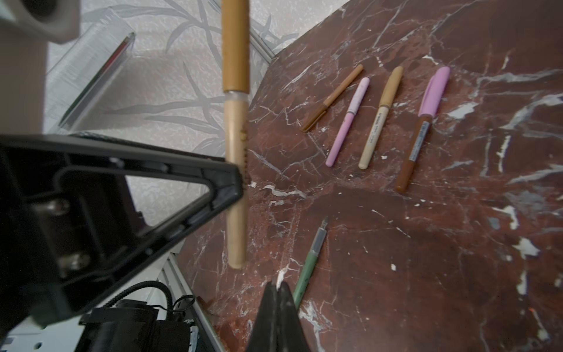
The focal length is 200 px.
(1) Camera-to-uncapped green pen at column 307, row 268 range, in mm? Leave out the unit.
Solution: 231
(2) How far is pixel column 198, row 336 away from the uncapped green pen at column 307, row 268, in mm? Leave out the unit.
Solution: 227
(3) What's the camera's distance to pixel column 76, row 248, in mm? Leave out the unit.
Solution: 76
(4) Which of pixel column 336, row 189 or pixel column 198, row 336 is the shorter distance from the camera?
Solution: pixel column 336, row 189
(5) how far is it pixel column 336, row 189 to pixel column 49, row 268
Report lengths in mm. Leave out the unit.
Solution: 253
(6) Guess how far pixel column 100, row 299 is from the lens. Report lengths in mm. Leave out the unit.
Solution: 77
